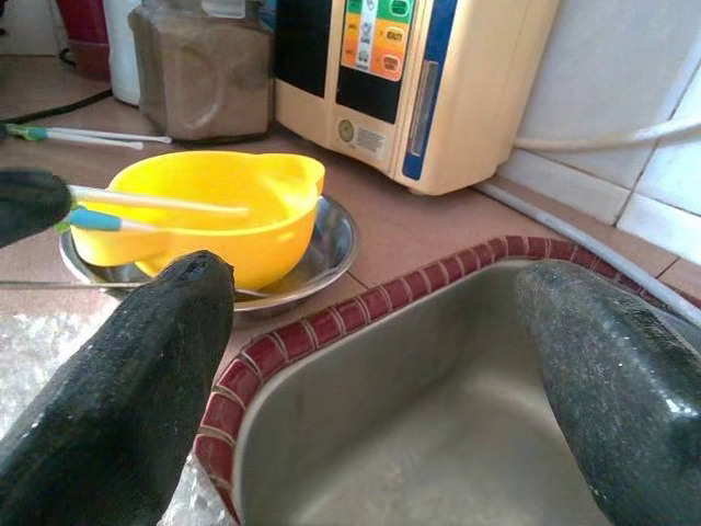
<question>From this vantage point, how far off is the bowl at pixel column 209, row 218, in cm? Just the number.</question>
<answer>26.6</answer>
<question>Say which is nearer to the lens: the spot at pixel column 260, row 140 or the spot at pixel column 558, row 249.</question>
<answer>spot at pixel column 558, row 249</answer>
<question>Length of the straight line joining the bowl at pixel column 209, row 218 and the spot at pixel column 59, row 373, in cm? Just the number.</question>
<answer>21.3</answer>
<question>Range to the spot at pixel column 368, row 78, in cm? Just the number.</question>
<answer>35.8</answer>
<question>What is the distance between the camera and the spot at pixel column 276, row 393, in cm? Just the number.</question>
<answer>22.6</answer>
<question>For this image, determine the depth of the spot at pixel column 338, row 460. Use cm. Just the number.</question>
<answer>32.5</answer>
